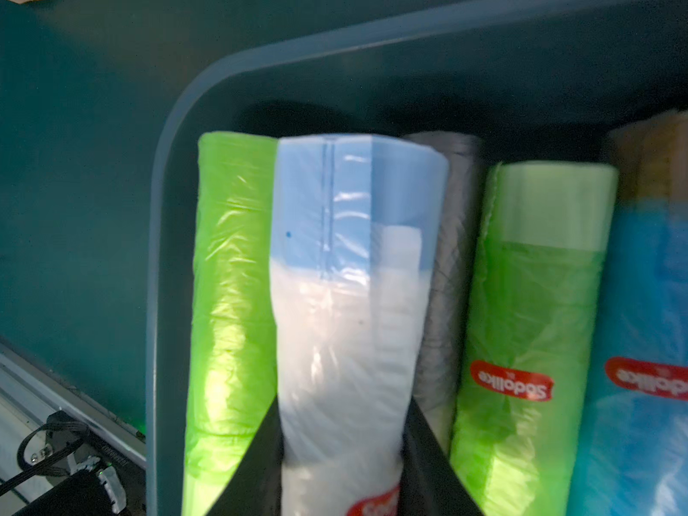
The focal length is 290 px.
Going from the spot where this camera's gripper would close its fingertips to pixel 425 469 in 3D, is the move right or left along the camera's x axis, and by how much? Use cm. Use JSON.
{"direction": "right", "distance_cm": 1.9}

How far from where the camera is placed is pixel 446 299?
0.115 metres

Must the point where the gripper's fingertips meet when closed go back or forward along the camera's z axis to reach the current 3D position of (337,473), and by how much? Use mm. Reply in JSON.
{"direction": "back", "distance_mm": 28}

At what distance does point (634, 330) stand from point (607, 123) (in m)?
0.083

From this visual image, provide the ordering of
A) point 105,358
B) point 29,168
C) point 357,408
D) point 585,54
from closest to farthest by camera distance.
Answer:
point 357,408, point 585,54, point 105,358, point 29,168

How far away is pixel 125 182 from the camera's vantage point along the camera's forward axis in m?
0.233

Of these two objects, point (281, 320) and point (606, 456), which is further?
point (606, 456)

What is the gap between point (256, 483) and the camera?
6.1 cm

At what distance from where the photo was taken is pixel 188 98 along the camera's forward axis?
118 mm

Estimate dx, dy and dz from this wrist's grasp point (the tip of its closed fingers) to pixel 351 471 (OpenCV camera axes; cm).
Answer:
(0.2, -0.2, -2.8)

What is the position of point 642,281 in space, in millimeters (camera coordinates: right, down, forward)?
(95, 7, 99)

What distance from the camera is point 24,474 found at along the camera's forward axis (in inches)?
9.95

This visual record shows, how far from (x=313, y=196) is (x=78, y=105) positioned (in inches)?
12.76

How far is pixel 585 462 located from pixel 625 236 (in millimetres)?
74

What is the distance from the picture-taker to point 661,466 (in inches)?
3.82

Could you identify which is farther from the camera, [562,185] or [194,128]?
[194,128]

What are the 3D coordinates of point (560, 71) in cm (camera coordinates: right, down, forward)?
(7.2, -5.8, 9.9)

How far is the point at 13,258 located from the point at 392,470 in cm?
44.0

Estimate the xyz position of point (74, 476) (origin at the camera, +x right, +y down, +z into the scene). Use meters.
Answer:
(-0.237, 0.179, 0.246)

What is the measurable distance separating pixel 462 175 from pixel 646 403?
0.289 feet

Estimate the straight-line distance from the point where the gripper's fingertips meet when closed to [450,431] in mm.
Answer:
54

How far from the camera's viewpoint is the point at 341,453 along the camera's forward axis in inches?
2.69

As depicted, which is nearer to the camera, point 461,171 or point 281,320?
point 281,320

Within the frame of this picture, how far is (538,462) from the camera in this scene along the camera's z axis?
4.24 inches

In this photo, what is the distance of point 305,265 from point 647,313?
0.361ft

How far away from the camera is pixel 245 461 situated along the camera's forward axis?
6.6 cm

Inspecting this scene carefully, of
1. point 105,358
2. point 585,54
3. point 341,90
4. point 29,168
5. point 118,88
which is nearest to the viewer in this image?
point 585,54
